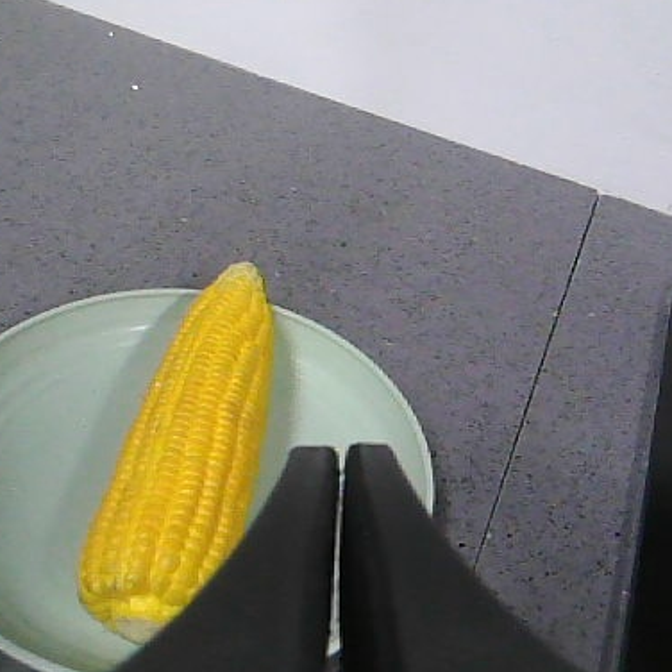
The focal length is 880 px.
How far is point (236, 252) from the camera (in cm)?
49.5
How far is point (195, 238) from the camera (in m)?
0.50
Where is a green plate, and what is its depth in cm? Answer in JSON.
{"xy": [16, 438], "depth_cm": 35.1}
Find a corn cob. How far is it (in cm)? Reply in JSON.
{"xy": [168, 524], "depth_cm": 28.6}
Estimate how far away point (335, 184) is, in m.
0.57
